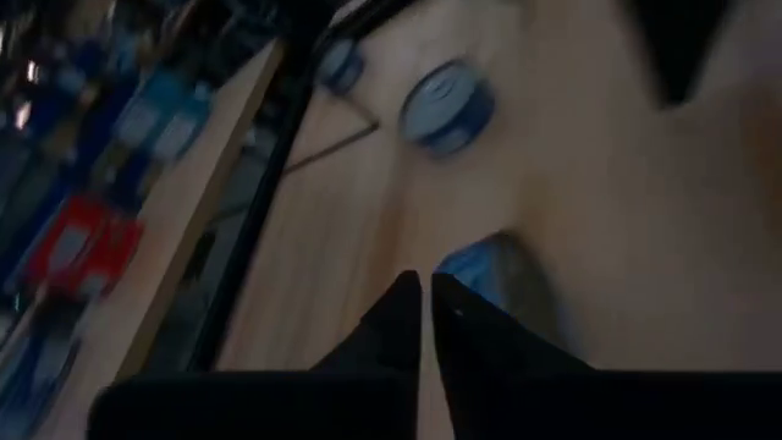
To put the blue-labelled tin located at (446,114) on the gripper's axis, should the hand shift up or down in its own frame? up
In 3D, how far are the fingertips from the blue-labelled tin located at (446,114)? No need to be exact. 253 mm
